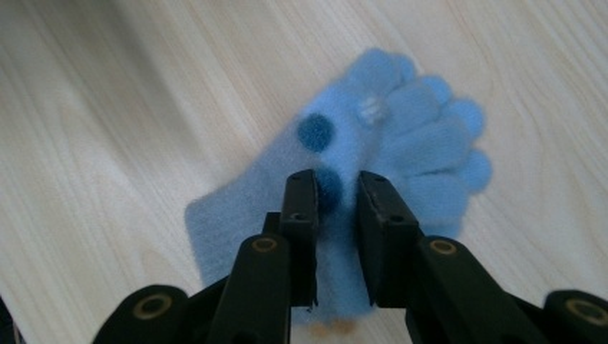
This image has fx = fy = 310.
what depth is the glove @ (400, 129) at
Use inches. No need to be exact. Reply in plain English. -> The camera sees the glove @ (400, 129) at a depth of 5 inches.
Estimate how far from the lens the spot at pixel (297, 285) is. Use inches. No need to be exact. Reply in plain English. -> The camera sees the spot at pixel (297, 285) at a depth of 3 inches.
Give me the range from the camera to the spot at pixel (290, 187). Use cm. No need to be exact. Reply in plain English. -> From the lens, the spot at pixel (290, 187) is about 9 centimetres away.
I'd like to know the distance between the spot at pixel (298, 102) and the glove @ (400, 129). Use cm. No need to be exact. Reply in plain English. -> The Euclidean distance from the spot at pixel (298, 102) to the glove @ (400, 129) measures 5 centimetres.
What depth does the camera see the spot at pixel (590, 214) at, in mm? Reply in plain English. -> Relative to the camera, the spot at pixel (590, 214) sits at a depth of 142 millimetres.
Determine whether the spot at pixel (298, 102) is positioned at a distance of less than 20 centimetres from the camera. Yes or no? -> yes
